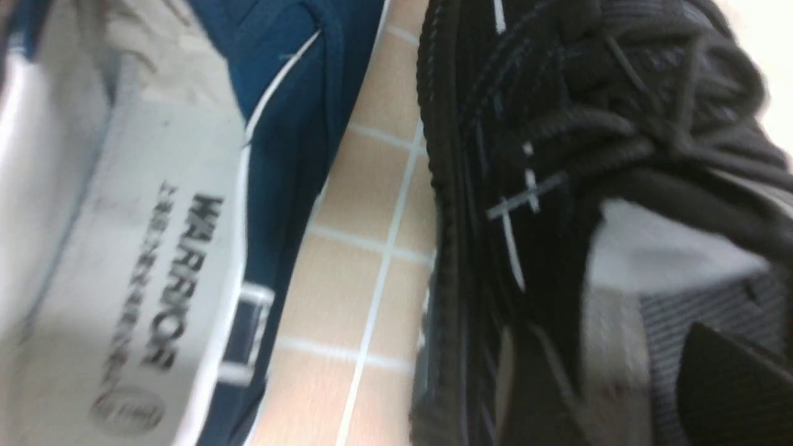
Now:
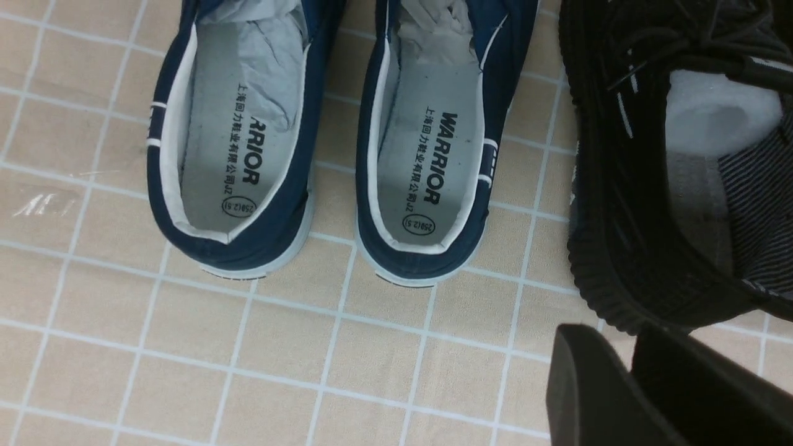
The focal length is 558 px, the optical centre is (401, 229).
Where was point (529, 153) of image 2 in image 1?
[358, 259]
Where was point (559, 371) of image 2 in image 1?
on the gripper
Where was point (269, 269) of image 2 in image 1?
out of view
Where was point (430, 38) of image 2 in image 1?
[172, 53]
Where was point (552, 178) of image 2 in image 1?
[393, 299]
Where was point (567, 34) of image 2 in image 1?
[428, 74]
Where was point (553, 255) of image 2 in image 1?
[386, 429]
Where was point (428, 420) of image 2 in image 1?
out of view
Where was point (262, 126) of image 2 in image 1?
out of view
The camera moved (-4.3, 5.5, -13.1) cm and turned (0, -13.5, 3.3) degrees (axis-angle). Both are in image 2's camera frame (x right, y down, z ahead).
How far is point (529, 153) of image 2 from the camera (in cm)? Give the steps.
In image 1: (358, 259)
Lens distortion: small
With the camera's turn undone = (358, 259) rotated by (0, 13.5, -3.3) degrees = (492, 258)
Shift in y = 258 − 153 = 105 px
Pixels from centre = 258 − 229 = 29 px
Depth = (focal length × move down − pixels from centre × move ahead) ÷ shift = (558 × 5.5 − 29 × (-13.1)) ÷ 105 = (3069 − (-379.9)) ÷ 105 = 3448.9 ÷ 105 = 32.8 cm
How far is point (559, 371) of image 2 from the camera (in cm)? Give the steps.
In image 1: it moves with the camera, so can't triangulate
Depth by eye ≈ 11.0 cm
